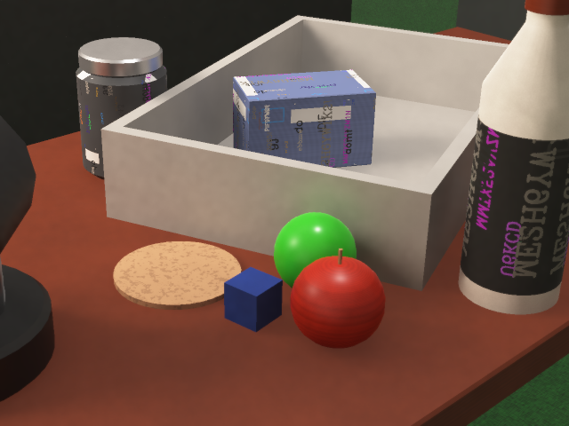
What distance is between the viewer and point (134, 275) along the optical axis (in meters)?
0.672

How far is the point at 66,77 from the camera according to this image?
1136 mm

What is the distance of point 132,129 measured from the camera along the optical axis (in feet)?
2.394

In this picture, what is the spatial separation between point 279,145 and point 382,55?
9.24 inches

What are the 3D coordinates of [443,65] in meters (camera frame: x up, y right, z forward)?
(0.152, 0.163, 0.984)

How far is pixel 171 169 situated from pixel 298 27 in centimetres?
35.9

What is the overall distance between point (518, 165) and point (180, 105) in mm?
323

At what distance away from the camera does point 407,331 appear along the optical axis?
62.4 cm

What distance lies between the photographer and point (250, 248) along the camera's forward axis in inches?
28.19

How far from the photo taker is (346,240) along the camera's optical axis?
0.638m

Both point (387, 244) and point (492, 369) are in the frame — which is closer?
point (492, 369)

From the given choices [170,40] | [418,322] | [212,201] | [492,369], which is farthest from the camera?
[170,40]

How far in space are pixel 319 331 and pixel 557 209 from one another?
0.174 m

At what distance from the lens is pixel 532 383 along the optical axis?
1.924 m

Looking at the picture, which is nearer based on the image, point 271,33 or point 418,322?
point 418,322

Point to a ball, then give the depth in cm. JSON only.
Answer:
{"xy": [310, 243], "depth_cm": 62.9}

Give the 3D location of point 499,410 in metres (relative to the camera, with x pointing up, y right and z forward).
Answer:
(-0.382, 0.414, 1.844)

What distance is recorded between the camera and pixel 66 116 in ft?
3.789

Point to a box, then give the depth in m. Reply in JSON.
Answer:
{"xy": [306, 117], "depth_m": 0.823}
